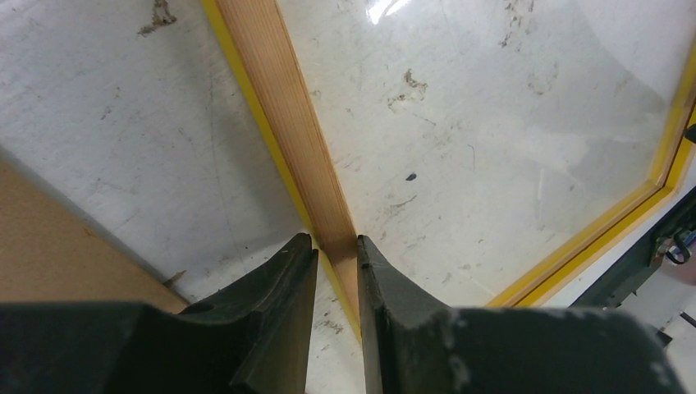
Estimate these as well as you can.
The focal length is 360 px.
distance from camera to point (272, 148)	5.1 in
point (505, 36) ↔ point (53, 187) distance	7.4 in
depth of point (505, 36)	6.5 in
range to point (53, 187)	4.1 in
spatial distance point (596, 248) to point (272, 148)	12.7 in
